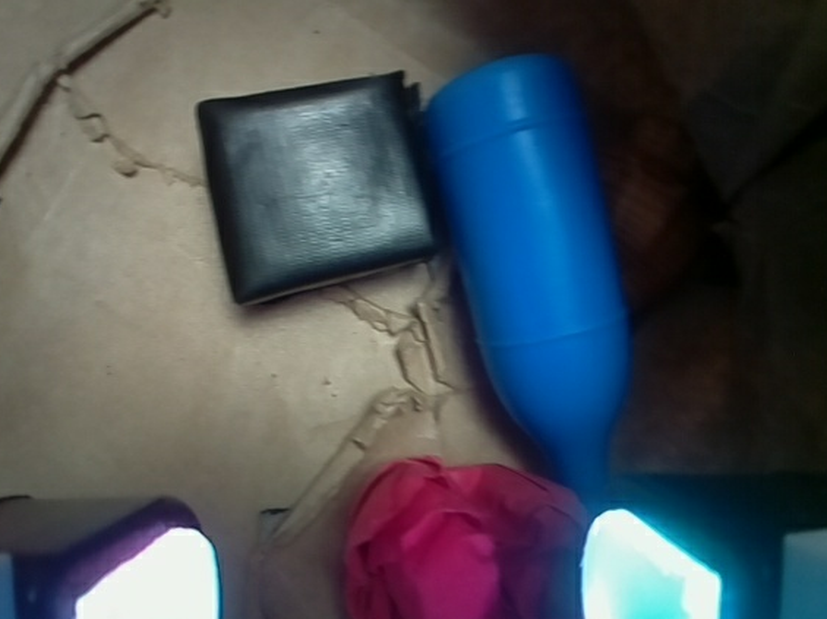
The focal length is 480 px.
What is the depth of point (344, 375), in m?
0.16
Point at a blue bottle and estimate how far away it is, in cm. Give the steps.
Position in the image: (508, 135)
Endpoints: (468, 296), (615, 263)
Span in pixels = √((615 − 468)² + (296 − 263)²) = 151 px
Physical span ≈ 4.2 cm
Distance from the camera = focal length × physical span / span in pixels = 480 × 4.2 / 151 = 13.4 cm
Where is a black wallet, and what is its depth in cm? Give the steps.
Position in the image: (316, 180)
Endpoints: (212, 204), (422, 173)
Span in pixels = √((422 − 212)² + (204 − 173)²) = 212 px
Physical span ≈ 6.1 cm
Distance from the camera = focal length × physical span / span in pixels = 480 × 6.1 / 212 = 13.8 cm
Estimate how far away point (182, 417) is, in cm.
15.0
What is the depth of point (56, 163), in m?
0.14
